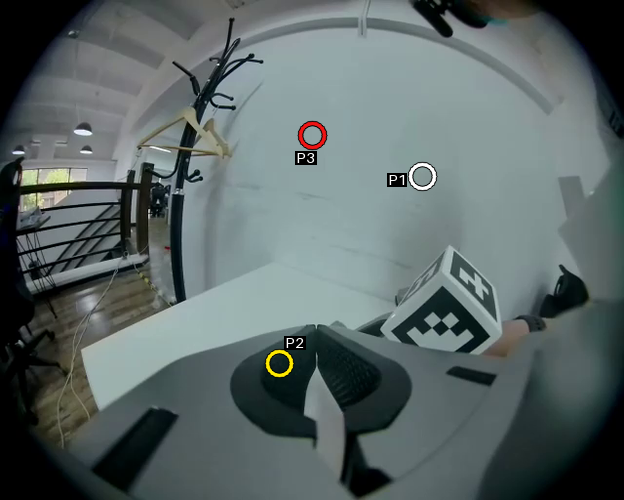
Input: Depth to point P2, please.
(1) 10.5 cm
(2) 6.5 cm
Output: 2
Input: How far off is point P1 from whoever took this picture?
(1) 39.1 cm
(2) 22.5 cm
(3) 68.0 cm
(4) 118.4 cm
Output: 1
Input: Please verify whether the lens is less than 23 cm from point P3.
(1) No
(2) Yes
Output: 1
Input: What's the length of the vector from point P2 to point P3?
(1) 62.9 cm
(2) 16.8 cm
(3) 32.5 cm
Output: 1
